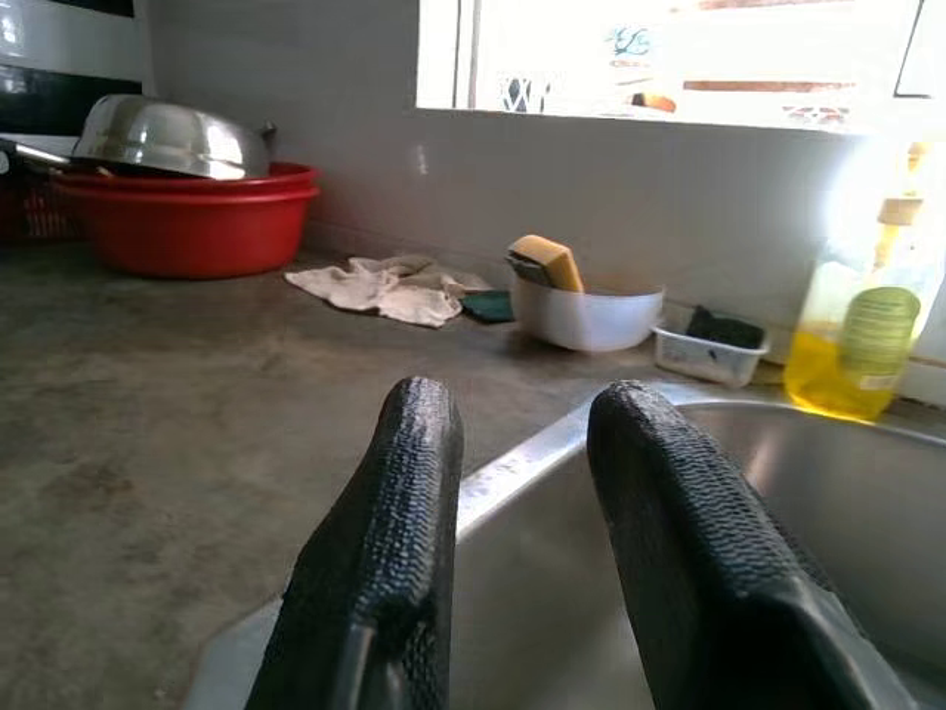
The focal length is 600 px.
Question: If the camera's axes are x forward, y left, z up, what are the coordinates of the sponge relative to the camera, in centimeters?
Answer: [47.3, -5.3, 6.9]

